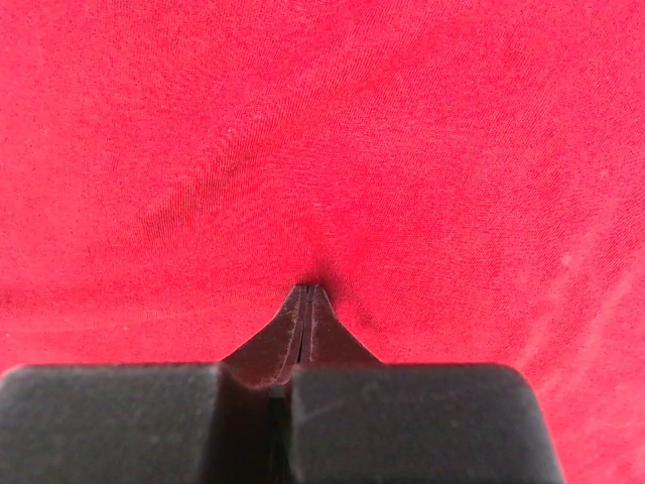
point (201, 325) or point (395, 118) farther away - point (201, 325)
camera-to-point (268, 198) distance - 130 mm
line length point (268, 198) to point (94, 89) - 60 mm
